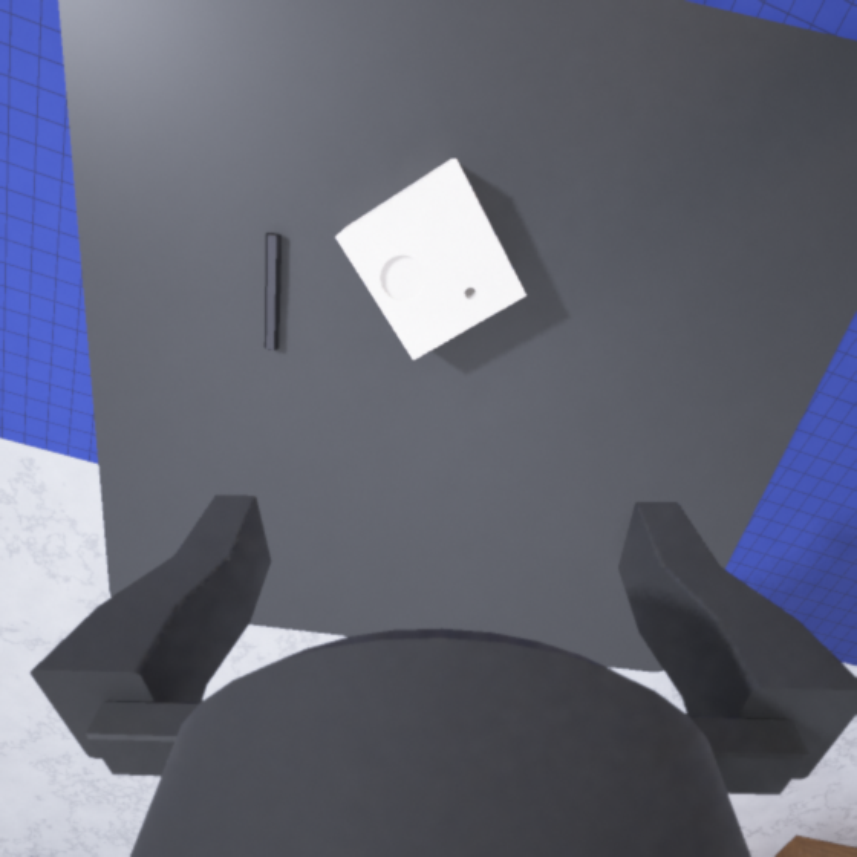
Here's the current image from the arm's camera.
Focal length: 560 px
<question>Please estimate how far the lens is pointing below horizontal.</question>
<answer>approx. 64 degrees</answer>
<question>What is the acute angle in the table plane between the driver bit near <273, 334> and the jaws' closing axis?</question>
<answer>approx. 82 degrees</answer>
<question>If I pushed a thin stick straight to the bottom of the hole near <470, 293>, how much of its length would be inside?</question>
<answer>approx. 0.009 m</answer>
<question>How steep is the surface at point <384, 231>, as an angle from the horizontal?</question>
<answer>approx. 0 degrees</answer>
